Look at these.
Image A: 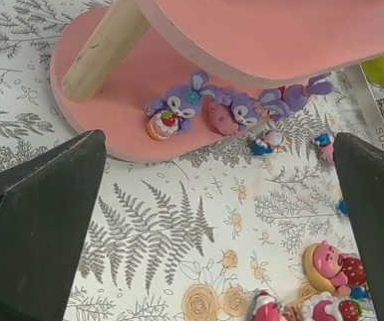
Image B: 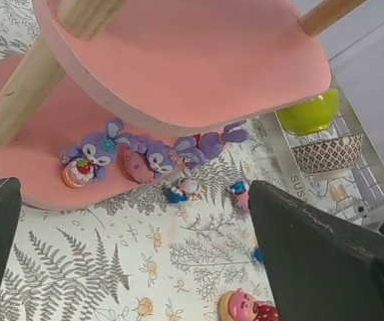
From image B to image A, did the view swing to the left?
yes
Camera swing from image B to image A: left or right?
left
